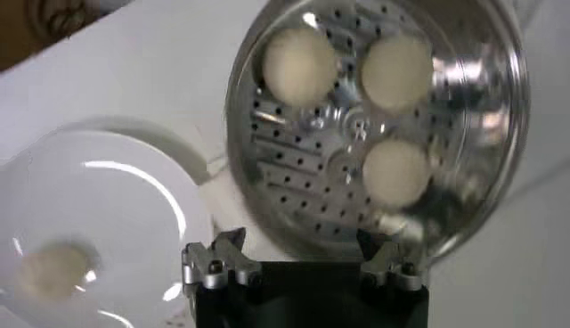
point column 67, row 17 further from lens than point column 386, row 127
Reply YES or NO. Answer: YES
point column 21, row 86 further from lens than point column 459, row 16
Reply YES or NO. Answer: YES
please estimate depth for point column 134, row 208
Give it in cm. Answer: Depth: 44.0 centimetres.
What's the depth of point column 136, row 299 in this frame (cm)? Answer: Close to 46.5 centimetres.
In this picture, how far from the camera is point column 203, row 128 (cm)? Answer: Estimated at 44.4 centimetres.
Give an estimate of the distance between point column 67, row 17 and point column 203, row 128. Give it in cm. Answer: Somewhere around 89.2 centimetres.
